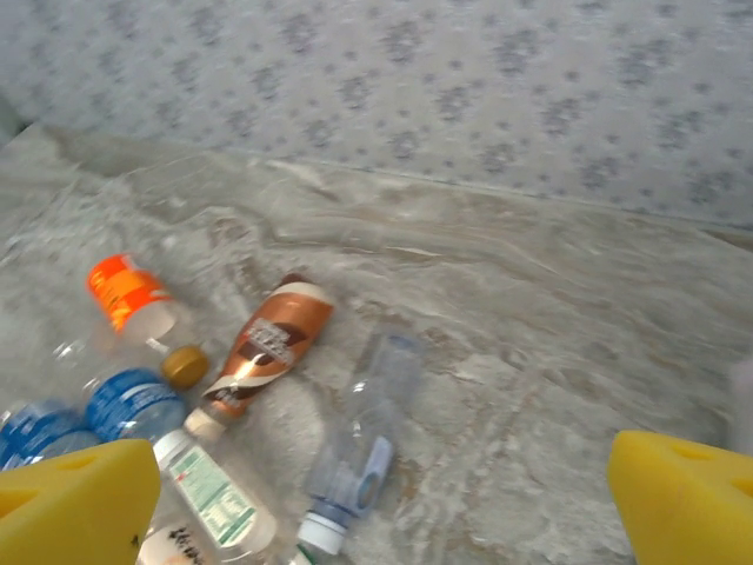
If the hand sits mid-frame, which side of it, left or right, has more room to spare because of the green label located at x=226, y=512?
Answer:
right
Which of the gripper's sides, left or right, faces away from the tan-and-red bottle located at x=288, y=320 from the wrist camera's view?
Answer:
right
